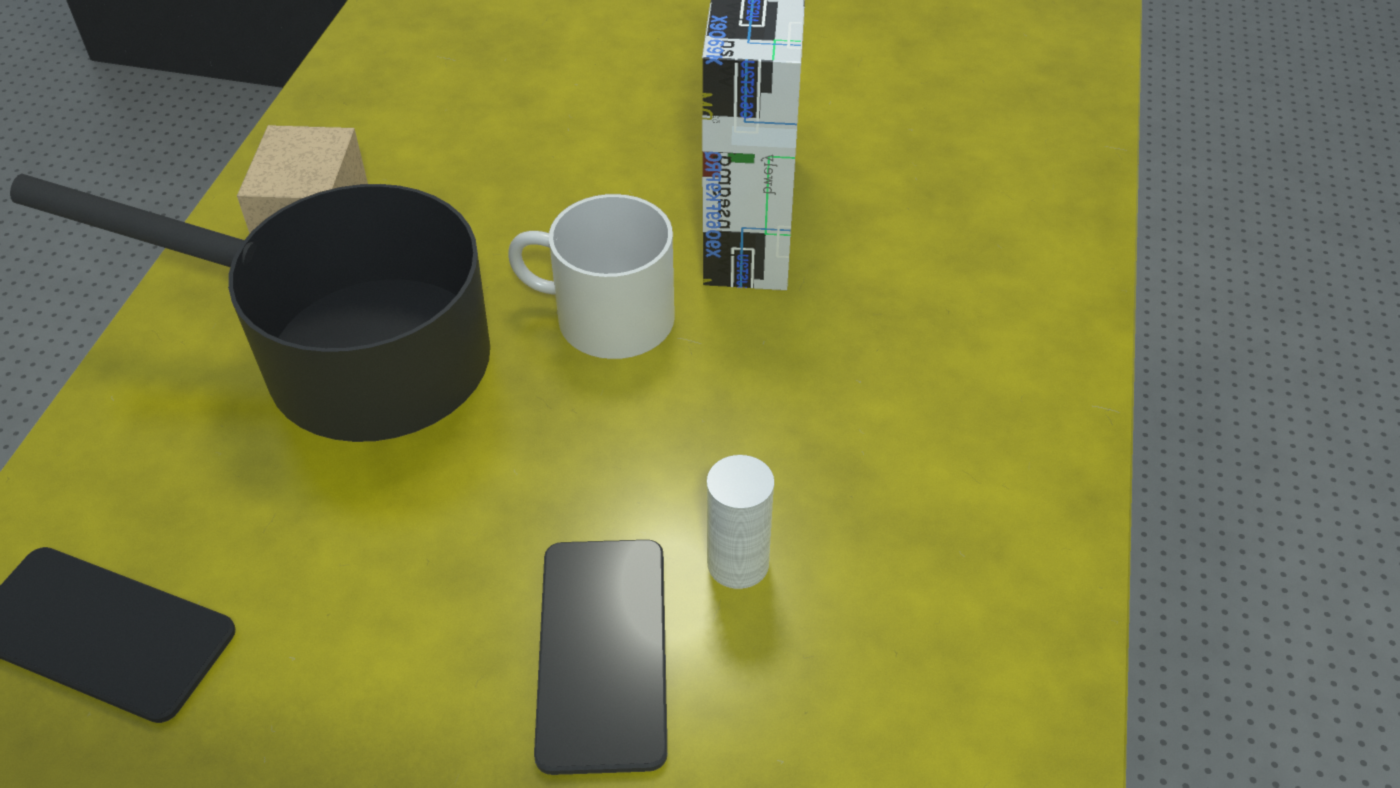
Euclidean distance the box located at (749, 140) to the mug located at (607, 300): 15 centimetres
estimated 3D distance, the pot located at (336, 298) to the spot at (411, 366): 17 centimetres
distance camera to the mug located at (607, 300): 95 centimetres
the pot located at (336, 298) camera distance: 103 centimetres
